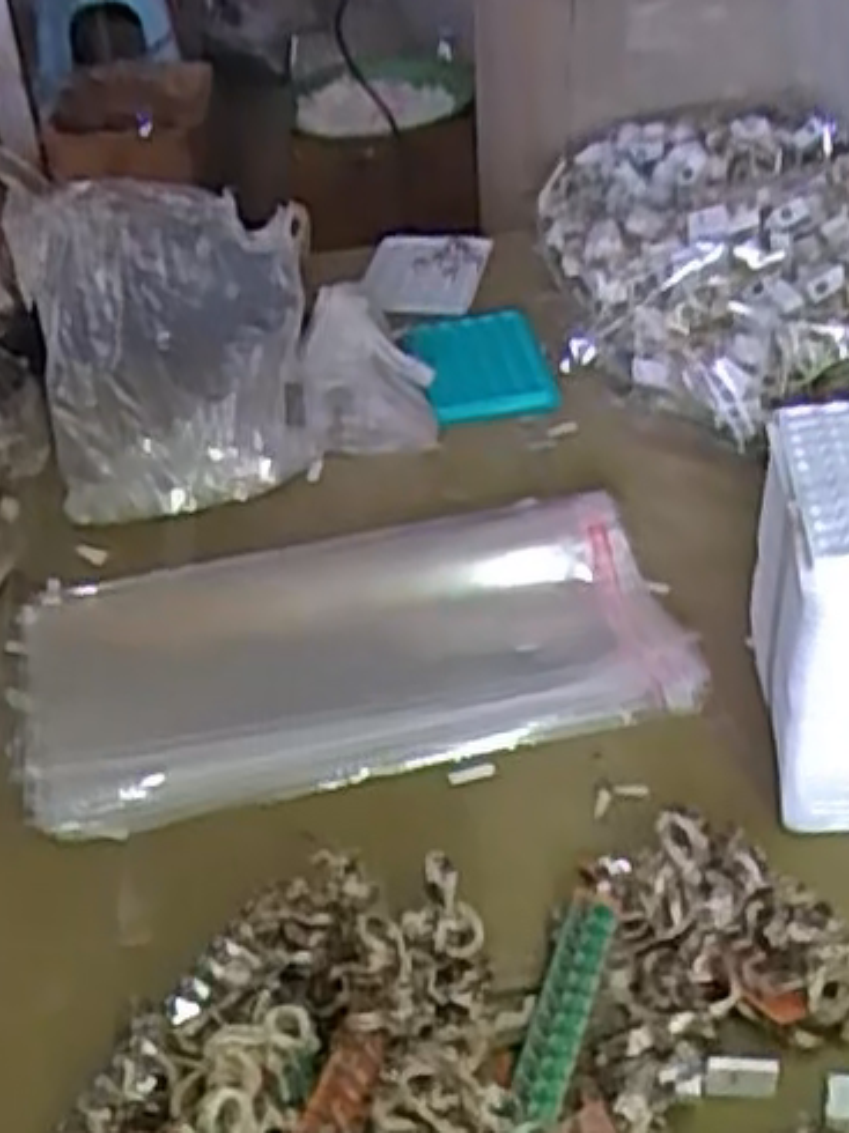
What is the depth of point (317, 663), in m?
0.768
